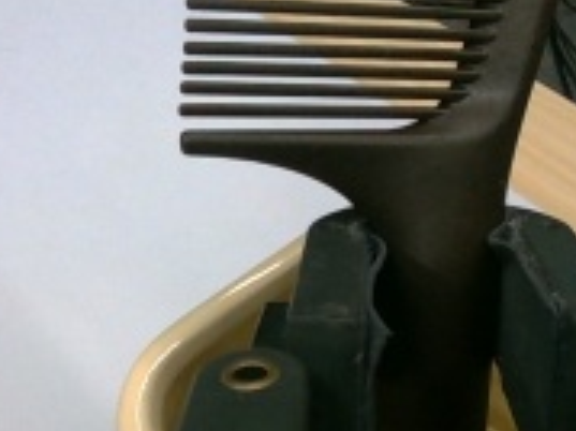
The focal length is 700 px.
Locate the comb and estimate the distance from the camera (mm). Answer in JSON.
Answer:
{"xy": [426, 162], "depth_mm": 91}

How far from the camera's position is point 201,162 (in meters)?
0.303

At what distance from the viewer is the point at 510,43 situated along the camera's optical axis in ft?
0.299

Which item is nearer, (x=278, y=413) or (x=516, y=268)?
(x=278, y=413)

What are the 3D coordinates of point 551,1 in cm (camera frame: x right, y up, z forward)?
(3.6, 2.9, 9.1)

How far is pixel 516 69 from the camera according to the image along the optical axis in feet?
0.300

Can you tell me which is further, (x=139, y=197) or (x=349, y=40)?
(x=139, y=197)

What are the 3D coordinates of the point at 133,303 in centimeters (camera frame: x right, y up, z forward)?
(-5.3, -3.1, 25.4)

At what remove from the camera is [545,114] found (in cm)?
35.4

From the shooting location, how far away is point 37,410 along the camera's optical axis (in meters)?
0.228

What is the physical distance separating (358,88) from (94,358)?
0.572ft

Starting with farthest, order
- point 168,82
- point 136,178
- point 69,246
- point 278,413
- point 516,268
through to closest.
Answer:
point 168,82, point 136,178, point 69,246, point 516,268, point 278,413

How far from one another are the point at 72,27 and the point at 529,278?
333 mm

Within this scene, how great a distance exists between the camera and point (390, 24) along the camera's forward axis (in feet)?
0.306

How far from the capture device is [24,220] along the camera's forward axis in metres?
0.281

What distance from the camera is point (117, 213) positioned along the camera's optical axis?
283 mm

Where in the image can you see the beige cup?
(181, 374)

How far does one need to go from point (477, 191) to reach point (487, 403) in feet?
0.113

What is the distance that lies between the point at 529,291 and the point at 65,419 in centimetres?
18.2
